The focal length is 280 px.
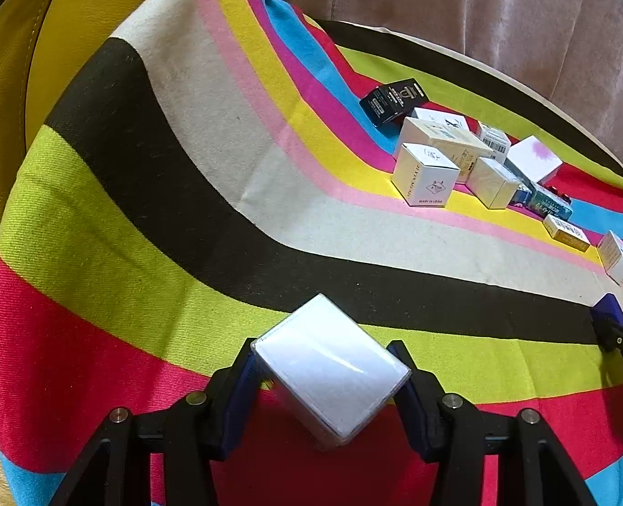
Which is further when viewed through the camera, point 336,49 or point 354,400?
point 336,49

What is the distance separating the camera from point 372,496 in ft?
0.272

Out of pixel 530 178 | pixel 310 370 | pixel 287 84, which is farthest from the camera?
pixel 530 178

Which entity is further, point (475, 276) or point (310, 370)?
point (475, 276)

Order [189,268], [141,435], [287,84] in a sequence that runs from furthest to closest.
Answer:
[287,84]
[189,268]
[141,435]

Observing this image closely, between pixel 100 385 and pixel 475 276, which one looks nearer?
pixel 100 385

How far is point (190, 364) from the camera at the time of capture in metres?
0.111

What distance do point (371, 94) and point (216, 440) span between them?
1.098 feet

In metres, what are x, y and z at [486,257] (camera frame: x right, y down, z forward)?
(0.138, 0.002, 0.191)

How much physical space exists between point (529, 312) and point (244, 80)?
0.851ft

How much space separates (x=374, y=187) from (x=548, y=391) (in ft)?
0.697

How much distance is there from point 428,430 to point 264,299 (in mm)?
103

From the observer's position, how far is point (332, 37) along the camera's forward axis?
0.974ft

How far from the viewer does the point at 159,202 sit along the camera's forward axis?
0.120 metres

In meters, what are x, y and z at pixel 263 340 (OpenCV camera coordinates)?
(-0.017, 0.030, 0.094)

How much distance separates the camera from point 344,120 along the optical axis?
0.834 feet

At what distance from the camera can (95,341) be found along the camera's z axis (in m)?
0.092

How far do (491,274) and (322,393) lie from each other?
167 millimetres

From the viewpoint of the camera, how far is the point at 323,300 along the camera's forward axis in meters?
0.106

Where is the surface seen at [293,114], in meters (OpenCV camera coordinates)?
(-0.015, -0.110, 0.202)

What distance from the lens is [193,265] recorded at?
13.1 cm

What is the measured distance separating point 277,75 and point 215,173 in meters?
0.108

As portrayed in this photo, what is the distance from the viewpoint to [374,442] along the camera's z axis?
101 millimetres
